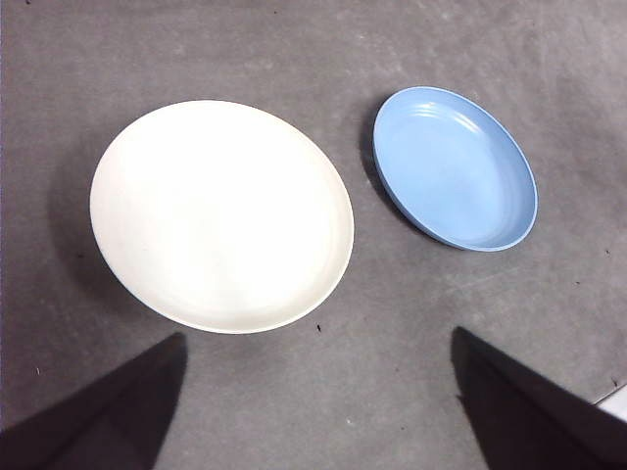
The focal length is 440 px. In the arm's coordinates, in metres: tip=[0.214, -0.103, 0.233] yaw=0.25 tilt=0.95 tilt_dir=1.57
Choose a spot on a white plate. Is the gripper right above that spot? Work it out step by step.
White plate: at (222, 216)
Where the gripper would land: (217, 439)
Offset right in the image: about -0.017 m
Offset up in the image: about 0.167 m
Image right, in the arm's axes = (cos(yaw), sin(yaw)) = (cos(0.25), sin(0.25)) = (0.969, 0.247)
Image up, in the arm's axes = (-sin(yaw), cos(yaw)) = (-0.247, 0.969)
Move = offset right * image right + offset up * image up = -0.017 * (0.969, 0.247) + 0.167 * (-0.247, 0.969) = (-0.058, 0.158) m
Goal = tip + move = (0.214, -0.103) + (-0.058, 0.158) = (0.156, 0.055) m
Distance to move = sqrt((-0.058)^2 + 0.158^2) = 0.168 m
Lined up (within 0.02 m)? 0.168 >= 0.02, so no
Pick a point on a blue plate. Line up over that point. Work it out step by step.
Blue plate: at (457, 165)
Where the gripper would land: (217, 439)
Offset right in the image: about 0.233 m
Offset up in the image: about 0.289 m
Image right, in the arm's axes = (cos(yaw), sin(yaw)) = (cos(0.25), sin(0.25)) = (0.969, 0.247)
Image up, in the arm's axes = (-sin(yaw), cos(yaw)) = (-0.247, 0.969)
Move = offset right * image right + offset up * image up = 0.233 * (0.969, 0.247) + 0.289 * (-0.247, 0.969) = (0.154, 0.338) m
Goal = tip + move = (0.214, -0.103) + (0.154, 0.338) = (0.368, 0.235) m
Distance to move = sqrt(0.154^2 + 0.338^2) = 0.371 m
Lined up to begin with (within 0.02 m)? 0.371 >= 0.02, so no
